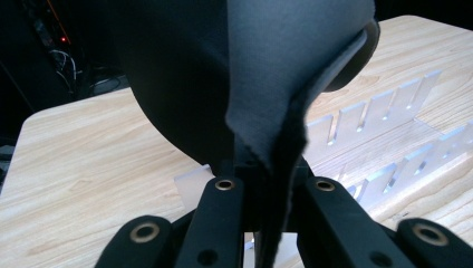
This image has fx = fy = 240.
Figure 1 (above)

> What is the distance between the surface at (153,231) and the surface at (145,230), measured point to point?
0.1 inches
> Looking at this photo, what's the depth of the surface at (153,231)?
2.3 inches
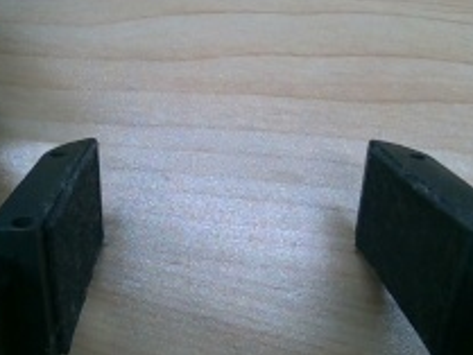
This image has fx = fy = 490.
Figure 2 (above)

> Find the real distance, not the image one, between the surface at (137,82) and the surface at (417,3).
3.5 inches
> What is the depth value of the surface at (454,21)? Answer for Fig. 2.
5.9 inches
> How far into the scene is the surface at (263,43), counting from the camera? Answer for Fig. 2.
5.5 inches
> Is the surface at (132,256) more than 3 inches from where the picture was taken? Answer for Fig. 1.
no
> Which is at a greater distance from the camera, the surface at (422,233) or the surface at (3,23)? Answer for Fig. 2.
the surface at (3,23)
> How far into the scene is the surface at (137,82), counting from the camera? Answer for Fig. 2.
5.1 inches
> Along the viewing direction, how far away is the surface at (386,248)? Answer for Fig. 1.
2.0 inches
